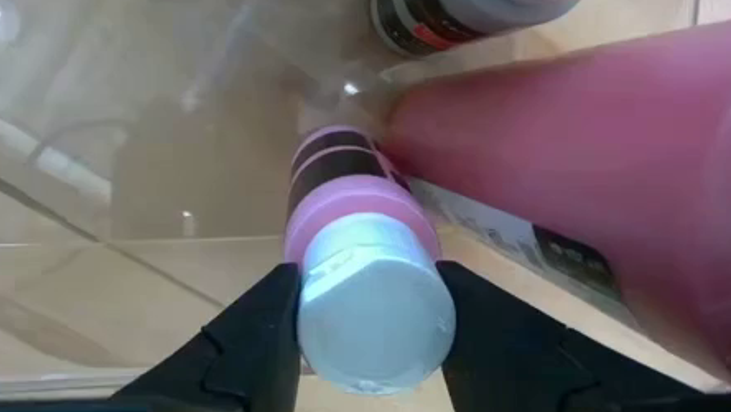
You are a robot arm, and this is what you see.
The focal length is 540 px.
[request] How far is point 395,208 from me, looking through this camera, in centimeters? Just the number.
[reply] 11.4
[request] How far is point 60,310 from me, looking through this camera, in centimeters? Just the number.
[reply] 17.8
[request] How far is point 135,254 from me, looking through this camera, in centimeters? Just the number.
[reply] 18.0
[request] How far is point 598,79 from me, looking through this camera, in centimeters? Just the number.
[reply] 8.9
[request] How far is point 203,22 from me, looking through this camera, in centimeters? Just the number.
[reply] 17.2
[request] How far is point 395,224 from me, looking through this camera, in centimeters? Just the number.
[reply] 10.9
